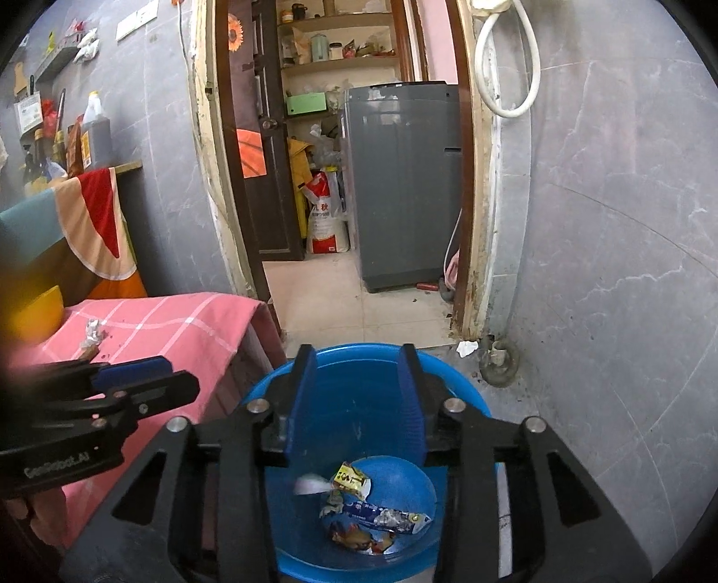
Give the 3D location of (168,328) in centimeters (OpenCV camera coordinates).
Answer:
(-20.4, 4.7, 24.9)

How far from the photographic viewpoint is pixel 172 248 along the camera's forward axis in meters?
0.674

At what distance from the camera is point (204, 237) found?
0.667 m

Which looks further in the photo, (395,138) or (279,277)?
(279,277)

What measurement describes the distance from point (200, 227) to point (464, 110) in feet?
2.587

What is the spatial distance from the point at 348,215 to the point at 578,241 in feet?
3.862

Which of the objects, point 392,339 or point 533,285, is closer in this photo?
point 533,285

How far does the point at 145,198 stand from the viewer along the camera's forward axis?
1.936 feet

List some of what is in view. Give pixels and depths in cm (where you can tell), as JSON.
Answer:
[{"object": "pink checked tablecloth", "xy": [180, 323], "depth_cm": 25.1}, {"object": "floor drain", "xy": [496, 363], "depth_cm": 73.8}, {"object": "blue basin", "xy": [462, 395]}, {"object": "grey washing machine", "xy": [404, 180], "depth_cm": 95.5}, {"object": "blurred white paper scrap", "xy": [312, 485], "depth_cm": 33.1}, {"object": "yellow bowl", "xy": [32, 310]}]

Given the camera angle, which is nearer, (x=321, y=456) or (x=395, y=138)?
(x=321, y=456)

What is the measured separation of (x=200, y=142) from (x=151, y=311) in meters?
0.478

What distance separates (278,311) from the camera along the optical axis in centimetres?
115.7

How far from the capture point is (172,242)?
2.179 ft

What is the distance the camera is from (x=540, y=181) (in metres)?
0.534

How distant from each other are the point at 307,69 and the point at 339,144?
68.7 centimetres

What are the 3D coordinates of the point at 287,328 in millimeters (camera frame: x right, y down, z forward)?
(-264, 171, 1056)

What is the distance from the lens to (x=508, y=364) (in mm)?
723

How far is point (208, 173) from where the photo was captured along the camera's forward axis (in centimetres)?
59.2
